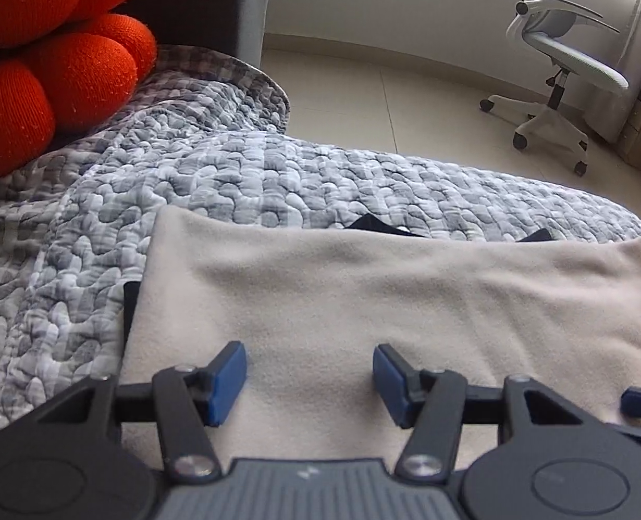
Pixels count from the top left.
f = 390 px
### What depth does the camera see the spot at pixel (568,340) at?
19.1 cm

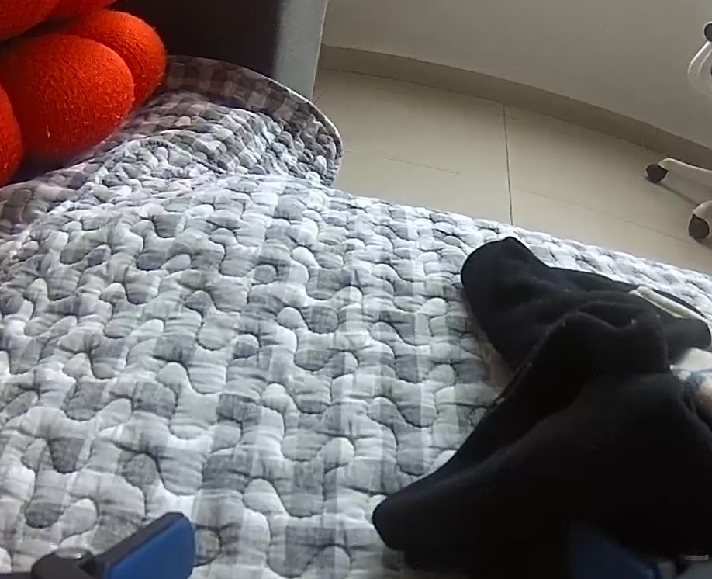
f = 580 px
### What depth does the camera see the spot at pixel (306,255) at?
32.5 cm

